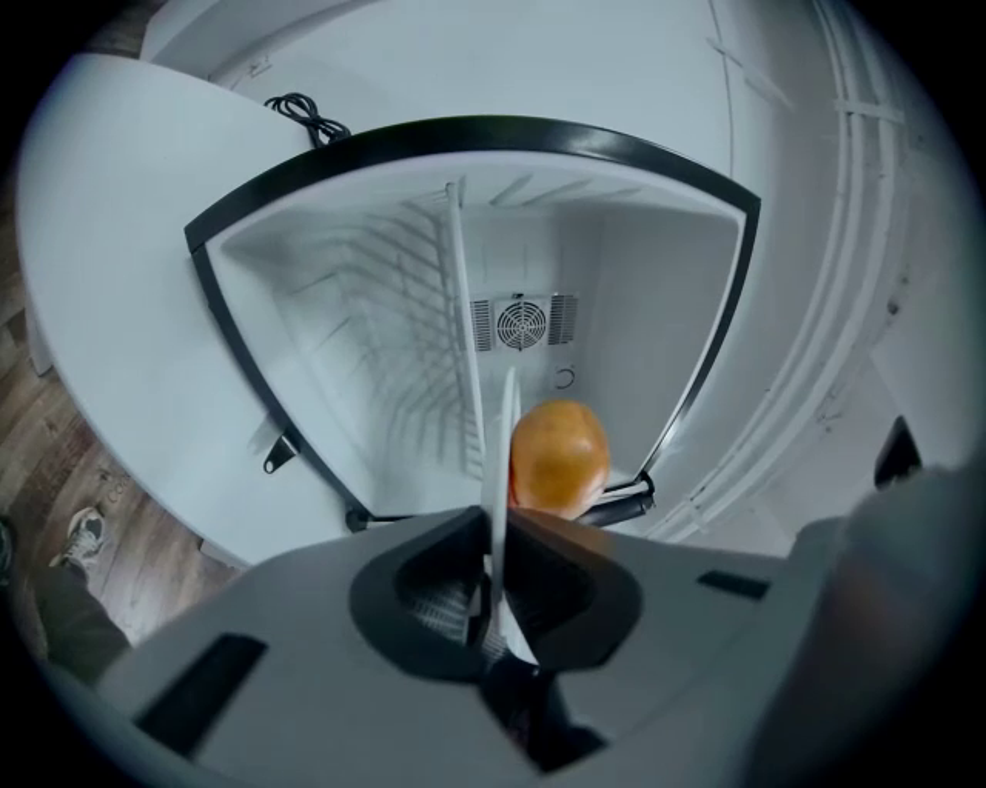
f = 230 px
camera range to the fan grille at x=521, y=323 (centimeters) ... 36.2
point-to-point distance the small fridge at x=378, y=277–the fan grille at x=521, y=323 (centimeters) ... 22.8
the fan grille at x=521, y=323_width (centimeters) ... 8.2
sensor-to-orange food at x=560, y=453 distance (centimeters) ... 14.7
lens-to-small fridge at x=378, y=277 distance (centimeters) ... 29.3
